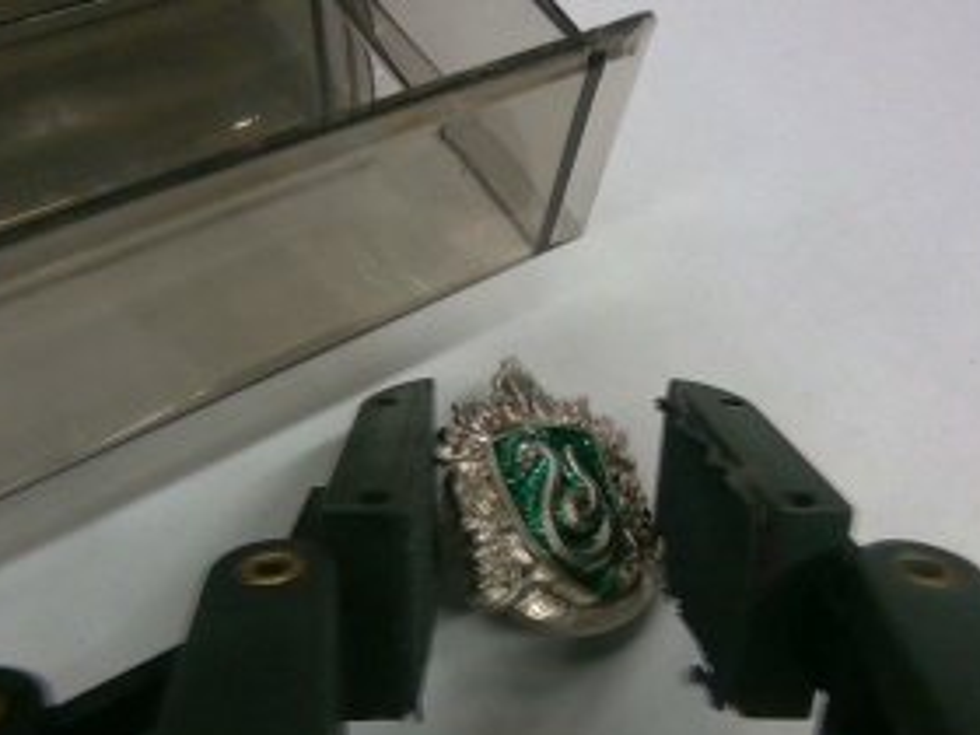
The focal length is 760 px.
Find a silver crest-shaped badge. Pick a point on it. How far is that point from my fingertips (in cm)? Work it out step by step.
Where the fingertips would meet: at (544, 471), depth ≈ 11.4 cm
Silver crest-shaped badge: at (547, 502), depth ≈ 9.8 cm
Ahead = object depth − fingertip depth = 9.8 − 11.4 = -1.6 cm
Right of the fingertips ≈ -0.1 cm
Down from the fingertips ≈ 0.3 cm
Total distance = √(ahead² + right² + down²) = √((-1.6)² + (-0.1)² + 0.3²) = 1.6 cm
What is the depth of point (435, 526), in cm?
9.1
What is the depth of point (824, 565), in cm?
7.0
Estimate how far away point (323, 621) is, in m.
0.06
